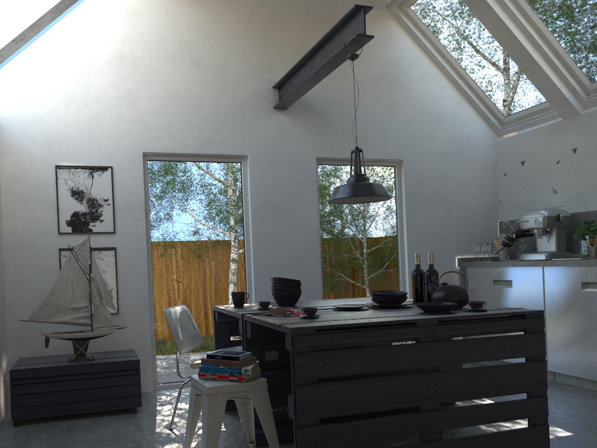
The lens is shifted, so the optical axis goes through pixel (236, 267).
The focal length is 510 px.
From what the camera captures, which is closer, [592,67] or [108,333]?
[108,333]

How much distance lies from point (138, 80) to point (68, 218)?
1379 mm

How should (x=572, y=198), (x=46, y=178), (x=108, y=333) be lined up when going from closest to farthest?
(x=108, y=333), (x=46, y=178), (x=572, y=198)

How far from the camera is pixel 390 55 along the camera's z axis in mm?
5217

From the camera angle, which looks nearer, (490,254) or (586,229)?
(586,229)

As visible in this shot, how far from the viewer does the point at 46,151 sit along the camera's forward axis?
4298mm

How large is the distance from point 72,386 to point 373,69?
4141 millimetres

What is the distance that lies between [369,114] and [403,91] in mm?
476

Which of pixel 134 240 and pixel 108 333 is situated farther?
pixel 134 240

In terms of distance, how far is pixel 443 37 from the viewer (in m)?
5.16

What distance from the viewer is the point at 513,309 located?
2.91 meters

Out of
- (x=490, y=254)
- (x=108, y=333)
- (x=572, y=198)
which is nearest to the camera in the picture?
(x=108, y=333)

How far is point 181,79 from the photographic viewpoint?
4619 millimetres

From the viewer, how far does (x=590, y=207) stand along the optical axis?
4.55 meters

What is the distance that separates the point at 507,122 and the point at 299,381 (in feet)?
14.8

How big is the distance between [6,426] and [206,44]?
143 inches

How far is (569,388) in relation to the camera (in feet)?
13.7

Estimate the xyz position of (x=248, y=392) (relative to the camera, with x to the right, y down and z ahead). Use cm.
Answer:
(6, 64, 261)

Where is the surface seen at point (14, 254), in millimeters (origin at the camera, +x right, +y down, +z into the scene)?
(-1826, -107, 4223)

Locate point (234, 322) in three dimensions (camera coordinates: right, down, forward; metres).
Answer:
(-0.02, 0.43, 3.96)

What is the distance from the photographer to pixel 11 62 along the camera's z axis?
13.9 ft

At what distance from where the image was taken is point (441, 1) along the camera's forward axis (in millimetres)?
4844

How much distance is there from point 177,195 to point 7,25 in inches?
74.9
